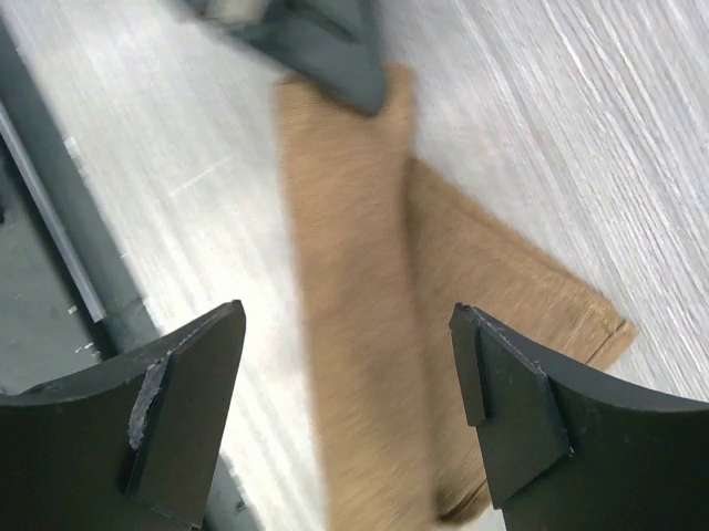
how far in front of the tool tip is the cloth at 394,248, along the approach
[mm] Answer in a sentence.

The approach-axis offset between the TCP and the cloth at 394,248 is 58 mm.

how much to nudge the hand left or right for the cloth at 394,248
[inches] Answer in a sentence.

To line the gripper up with the cloth at 394,248, it needs to move 0.8 in to the right.

